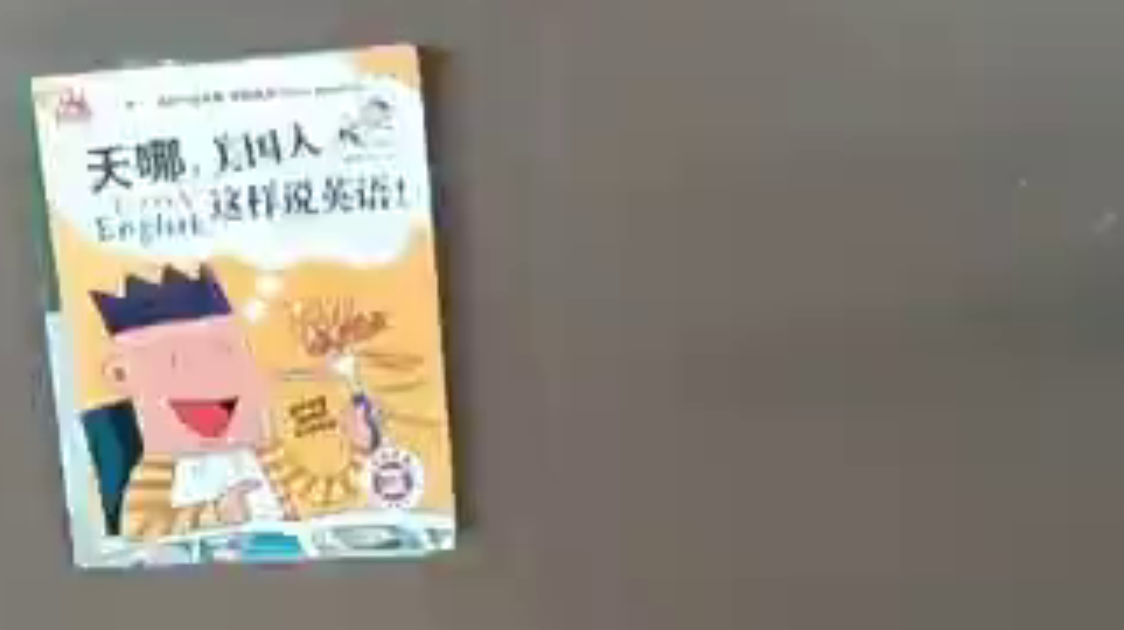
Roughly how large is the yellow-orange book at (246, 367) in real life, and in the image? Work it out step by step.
Real size ≈ 23.5 cm
Opposite edges: (223, 66), (261, 558)
Apparent size = sqrt((261 - 223)^2 + (558 - 66)^2) = 493 px
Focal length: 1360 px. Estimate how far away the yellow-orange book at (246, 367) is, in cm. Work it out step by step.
Depth = focal length * real size / apparent size = 1360 * 23.5 / 493 = 64.8 cm
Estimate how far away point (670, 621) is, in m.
0.68
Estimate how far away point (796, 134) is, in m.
0.63
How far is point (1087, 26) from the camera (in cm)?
61.7
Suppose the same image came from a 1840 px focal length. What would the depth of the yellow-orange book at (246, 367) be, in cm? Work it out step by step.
Depth = focal length * real size / apparent size = 1840 * 23.5 / 493 = 87.7 cm
